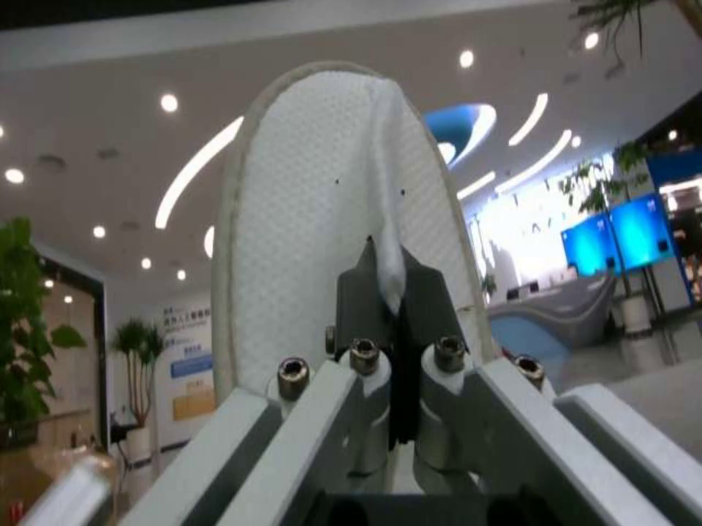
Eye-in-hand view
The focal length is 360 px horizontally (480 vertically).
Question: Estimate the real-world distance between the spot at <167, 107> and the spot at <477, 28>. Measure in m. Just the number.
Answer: 3.21

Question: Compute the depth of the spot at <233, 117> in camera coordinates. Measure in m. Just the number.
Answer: 3.81

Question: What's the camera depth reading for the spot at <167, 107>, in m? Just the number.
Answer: 3.55

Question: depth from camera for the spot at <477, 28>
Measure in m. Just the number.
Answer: 3.64

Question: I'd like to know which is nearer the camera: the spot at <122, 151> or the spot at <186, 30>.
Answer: spot at <186, 30>

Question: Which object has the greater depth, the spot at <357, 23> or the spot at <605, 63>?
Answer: spot at <605, 63>

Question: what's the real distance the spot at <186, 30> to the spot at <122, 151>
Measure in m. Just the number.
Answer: 1.43

